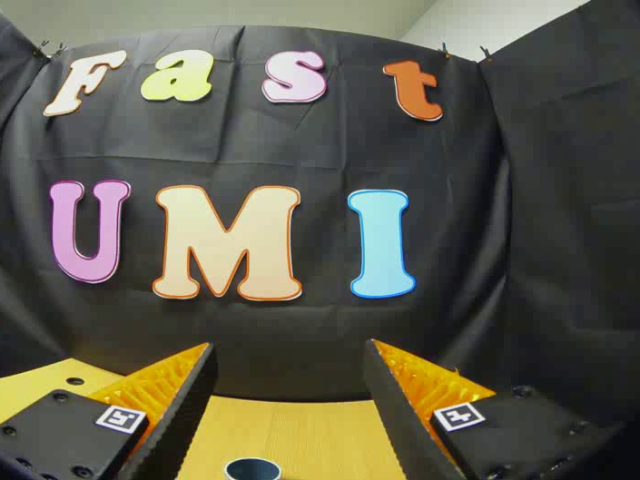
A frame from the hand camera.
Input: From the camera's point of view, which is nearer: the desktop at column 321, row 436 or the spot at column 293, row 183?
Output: desktop at column 321, row 436
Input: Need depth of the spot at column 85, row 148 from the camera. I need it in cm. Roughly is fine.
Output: 53
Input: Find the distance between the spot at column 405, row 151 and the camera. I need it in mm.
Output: 777
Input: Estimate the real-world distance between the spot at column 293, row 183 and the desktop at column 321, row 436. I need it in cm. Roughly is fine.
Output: 70
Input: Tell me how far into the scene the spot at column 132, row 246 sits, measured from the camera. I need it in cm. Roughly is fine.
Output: 61
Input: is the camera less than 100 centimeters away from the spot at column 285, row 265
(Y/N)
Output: Y
